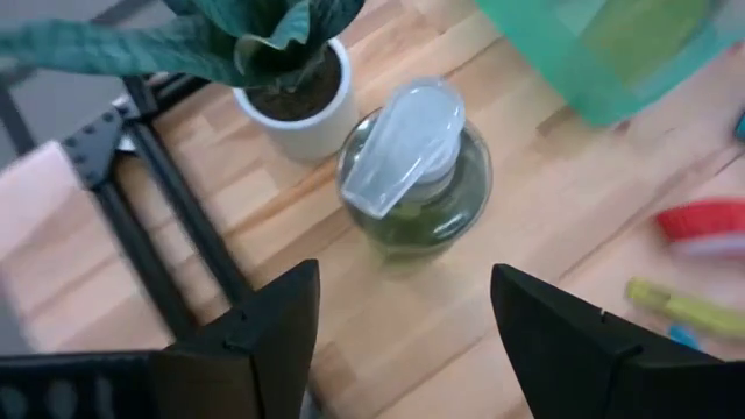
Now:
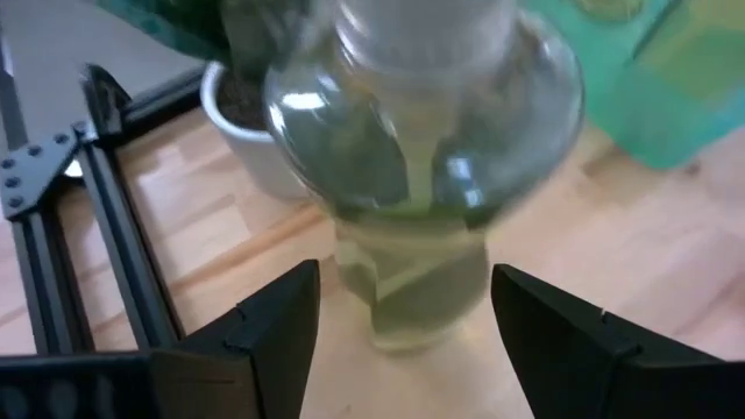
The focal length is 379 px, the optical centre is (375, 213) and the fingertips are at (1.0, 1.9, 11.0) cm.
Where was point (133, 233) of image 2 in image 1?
[186, 195]
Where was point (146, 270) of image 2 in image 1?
[204, 225]
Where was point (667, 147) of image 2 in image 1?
[604, 111]
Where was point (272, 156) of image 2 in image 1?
[294, 136]
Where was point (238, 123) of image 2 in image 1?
[268, 115]
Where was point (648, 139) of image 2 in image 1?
[592, 103]
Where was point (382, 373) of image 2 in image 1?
[385, 288]
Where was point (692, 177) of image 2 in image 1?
[622, 132]
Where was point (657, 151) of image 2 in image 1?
[597, 114]
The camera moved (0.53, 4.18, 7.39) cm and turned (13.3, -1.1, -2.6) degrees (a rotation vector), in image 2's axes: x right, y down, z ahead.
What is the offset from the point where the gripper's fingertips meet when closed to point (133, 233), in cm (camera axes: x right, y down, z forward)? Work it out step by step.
Match in image 1: (186, 195)
Lens distortion: small
Without the rotation = (186, 195) rotated by (-13.3, 1.1, 2.6) degrees = (192, 275)
Shift in x = 192 - 133 = 59 px
Pixels from centre = 192 - 375 = -183 px
Depth = (focal length * move right - pixels from centre * move ahead) / shift = (379 * 0.53 - (-183) * 7.39) / 59 = (200.87 - (-1352.37)) / 59 = 1553.24 / 59 = 26.3 cm
Right of the camera ≈ -17.1 cm
Down from the camera ≈ 1.4 cm
From the fingertips = (right, down, depth) - fingertips = (-17.1, 1.4, 26.3) - (1.0, 1.9, 11.0) = (-18.1, -0.5, 15.3) cm
Is that point where the fingertips would close? no
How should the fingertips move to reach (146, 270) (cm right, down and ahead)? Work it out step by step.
Match in image 1: (204, 225)
Lens distortion: small
Without the rotation = (204, 225) rotated by (-13.3, 1.1, 2.6) degrees = (205, 307)
Shift in x = 205 - 146 = 59 px
Pixels from centre = 205 - 375 = -170 px
Depth = (focal length * move right - pixels from centre * move ahead) / shift = (379 * 0.53 - (-170) * 7.39) / 59 = (200.87 - (-1256.3)) / 59 = 1457.17 / 59 = 24.7 cm
Right of the camera ≈ -15.2 cm
Down from the camera ≈ 3.8 cm
From the fingertips = (right, down, depth) - fingertips = (-15.2, 3.8, 24.7) - (1.0, 1.9, 11.0) = (-16.2, 1.9, 13.7) cm
Is that point where the fingertips would close? no
